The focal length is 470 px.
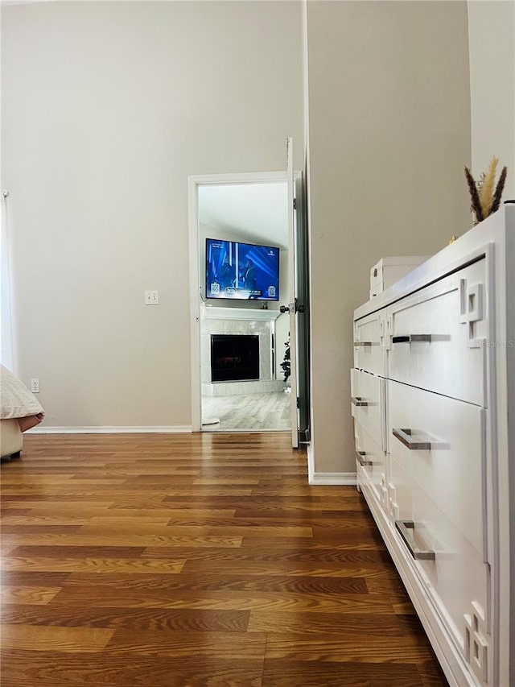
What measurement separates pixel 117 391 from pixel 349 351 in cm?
233

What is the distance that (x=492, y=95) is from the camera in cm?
182

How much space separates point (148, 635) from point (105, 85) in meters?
4.07

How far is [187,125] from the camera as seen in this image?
12.4 feet

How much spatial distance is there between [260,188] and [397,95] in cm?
359

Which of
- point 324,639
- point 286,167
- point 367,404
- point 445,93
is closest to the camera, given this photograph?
point 324,639

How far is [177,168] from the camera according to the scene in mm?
3787

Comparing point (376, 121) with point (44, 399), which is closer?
point (376, 121)

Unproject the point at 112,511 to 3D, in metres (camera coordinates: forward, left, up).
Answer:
(1.88, 0.58, -0.67)

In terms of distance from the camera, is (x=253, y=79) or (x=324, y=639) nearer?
(x=324, y=639)

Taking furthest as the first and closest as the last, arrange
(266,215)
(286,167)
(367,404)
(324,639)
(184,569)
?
(266,215) > (286,167) > (367,404) > (184,569) > (324,639)

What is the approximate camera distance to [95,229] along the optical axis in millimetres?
3869

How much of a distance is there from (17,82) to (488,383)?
4.66 m

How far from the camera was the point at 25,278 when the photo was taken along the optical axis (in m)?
3.94

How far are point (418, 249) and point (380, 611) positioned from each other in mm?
1488

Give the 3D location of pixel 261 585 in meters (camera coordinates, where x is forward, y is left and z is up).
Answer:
(1.25, -0.01, -0.64)

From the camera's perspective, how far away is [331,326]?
84.9 inches

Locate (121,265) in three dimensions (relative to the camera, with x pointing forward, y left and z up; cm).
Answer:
(385, 112, 64)

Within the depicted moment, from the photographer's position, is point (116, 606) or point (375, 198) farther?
point (375, 198)

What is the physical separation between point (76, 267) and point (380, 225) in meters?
2.72

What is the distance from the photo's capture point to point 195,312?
147 inches

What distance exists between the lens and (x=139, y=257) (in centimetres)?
383

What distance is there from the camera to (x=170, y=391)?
12.4ft
